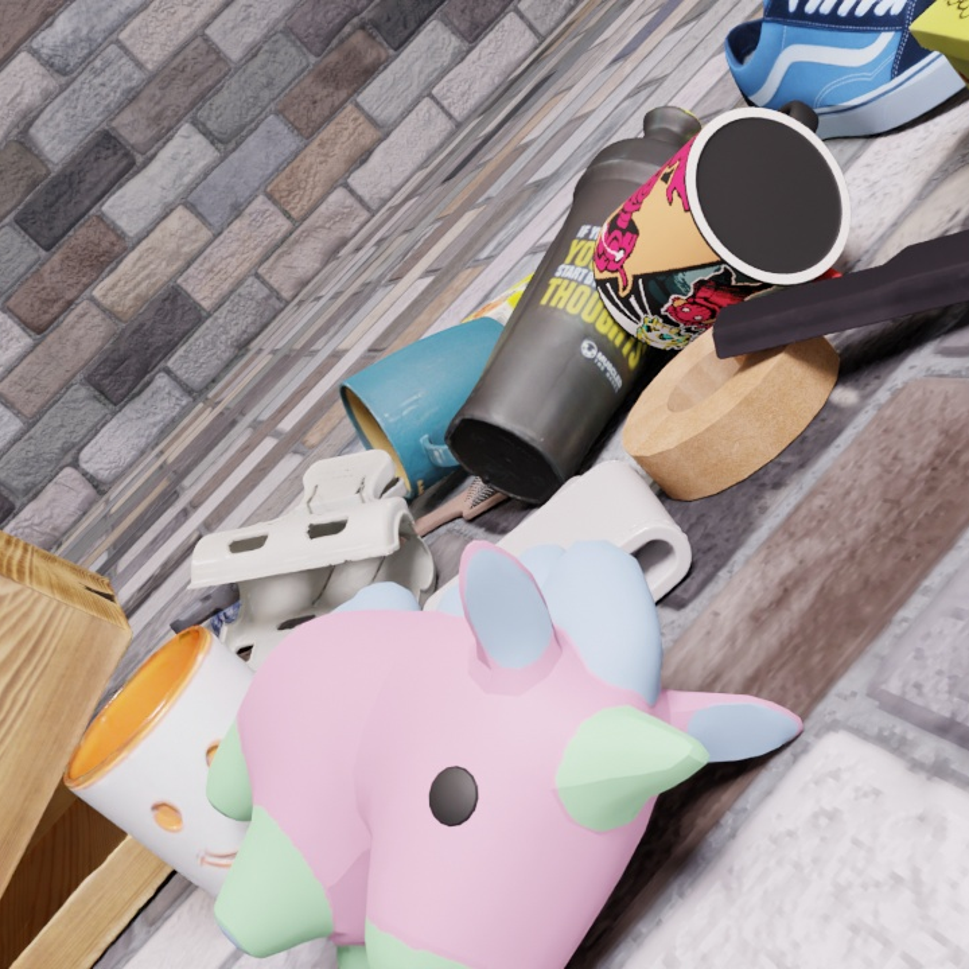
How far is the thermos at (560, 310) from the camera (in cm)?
66.2
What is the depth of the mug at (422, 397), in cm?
75.2
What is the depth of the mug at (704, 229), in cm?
58.5
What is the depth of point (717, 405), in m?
0.513
